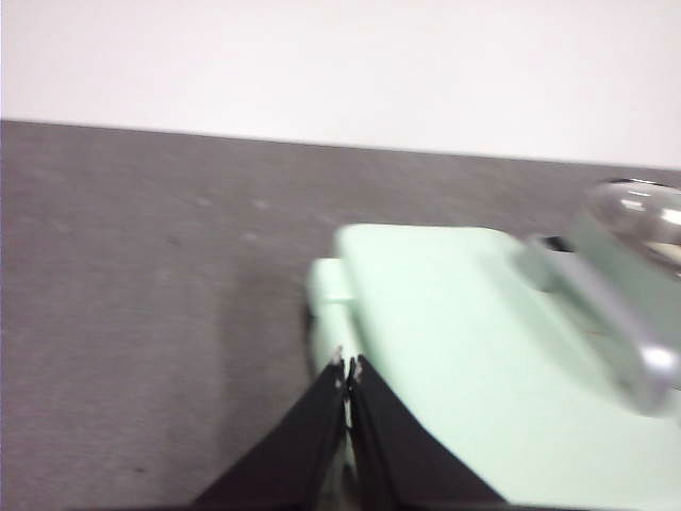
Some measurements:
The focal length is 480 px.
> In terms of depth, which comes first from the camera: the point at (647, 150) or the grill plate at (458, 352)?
the grill plate at (458, 352)
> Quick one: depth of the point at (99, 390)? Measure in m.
0.33 m
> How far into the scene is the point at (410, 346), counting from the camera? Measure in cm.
29 cm
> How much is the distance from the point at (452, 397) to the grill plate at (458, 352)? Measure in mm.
35 mm
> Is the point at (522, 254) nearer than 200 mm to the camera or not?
no
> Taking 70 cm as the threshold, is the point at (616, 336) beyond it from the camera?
no
